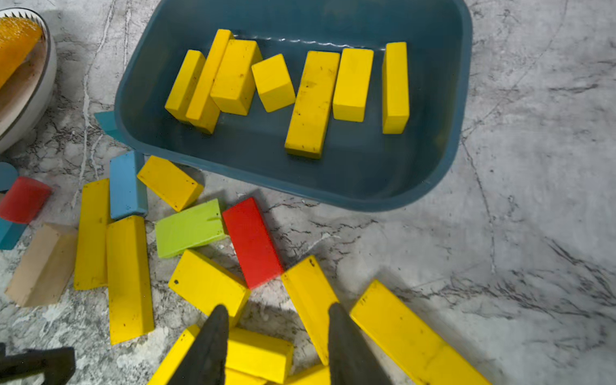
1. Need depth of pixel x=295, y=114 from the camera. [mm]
Approx. 227 mm
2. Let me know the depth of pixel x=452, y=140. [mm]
Approx. 157 mm
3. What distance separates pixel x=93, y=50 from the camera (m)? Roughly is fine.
Approx. 0.31 m
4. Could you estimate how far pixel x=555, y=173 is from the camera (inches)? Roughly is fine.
Approx. 8 in
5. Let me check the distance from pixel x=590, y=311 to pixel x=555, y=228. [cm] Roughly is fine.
Approx. 5 cm
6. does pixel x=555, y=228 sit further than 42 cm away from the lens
No
